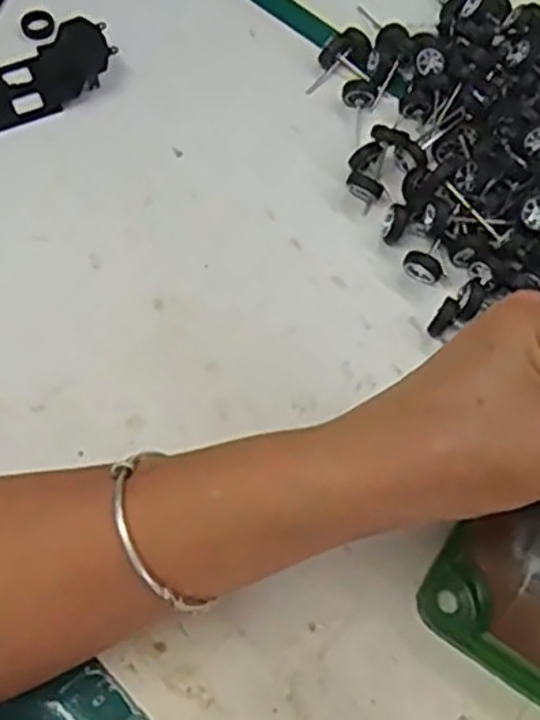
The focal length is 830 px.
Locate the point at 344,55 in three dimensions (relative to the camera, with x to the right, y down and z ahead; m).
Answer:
(0.044, -0.179, 0.476)

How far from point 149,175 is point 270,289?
3.76 inches

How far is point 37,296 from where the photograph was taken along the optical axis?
406mm

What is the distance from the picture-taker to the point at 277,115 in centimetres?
47.5

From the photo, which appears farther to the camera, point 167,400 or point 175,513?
point 167,400

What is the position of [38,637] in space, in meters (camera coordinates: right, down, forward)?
(-0.080, 0.095, 0.288)

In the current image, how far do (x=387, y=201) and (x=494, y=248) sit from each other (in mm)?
60

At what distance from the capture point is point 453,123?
45.1 cm

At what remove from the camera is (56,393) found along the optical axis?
0.39 m

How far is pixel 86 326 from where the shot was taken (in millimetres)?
402

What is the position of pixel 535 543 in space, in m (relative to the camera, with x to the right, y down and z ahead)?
(0.103, 0.071, 0.332)

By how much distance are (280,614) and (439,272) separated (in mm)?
182

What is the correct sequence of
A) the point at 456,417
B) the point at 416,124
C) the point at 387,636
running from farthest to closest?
the point at 416,124 → the point at 387,636 → the point at 456,417

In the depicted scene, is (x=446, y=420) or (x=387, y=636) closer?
(x=446, y=420)

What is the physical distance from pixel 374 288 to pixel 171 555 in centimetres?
19.2

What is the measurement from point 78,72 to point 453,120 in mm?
212

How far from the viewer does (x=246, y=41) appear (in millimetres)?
493

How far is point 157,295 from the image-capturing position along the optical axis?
1.356 feet

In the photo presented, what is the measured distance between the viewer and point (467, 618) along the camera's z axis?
351 millimetres

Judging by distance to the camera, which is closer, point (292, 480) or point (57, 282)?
point (292, 480)

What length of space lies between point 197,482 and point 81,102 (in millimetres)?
271

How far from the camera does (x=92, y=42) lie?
0.46m

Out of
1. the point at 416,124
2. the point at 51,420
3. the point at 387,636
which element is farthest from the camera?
the point at 416,124
